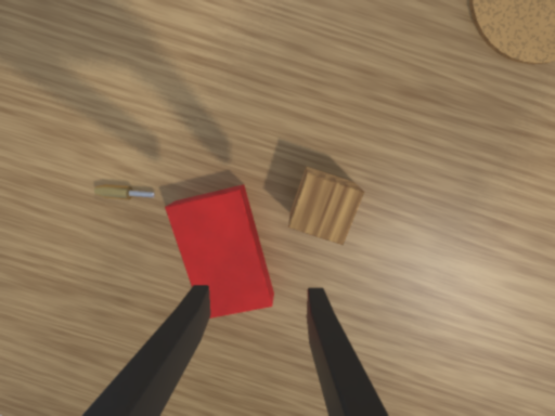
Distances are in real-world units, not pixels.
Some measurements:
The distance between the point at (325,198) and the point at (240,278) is 8.3 centimetres.
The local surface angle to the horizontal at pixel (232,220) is 0°.
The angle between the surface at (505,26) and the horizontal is 0°.
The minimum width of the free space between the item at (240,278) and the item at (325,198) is 2.6 centimetres.
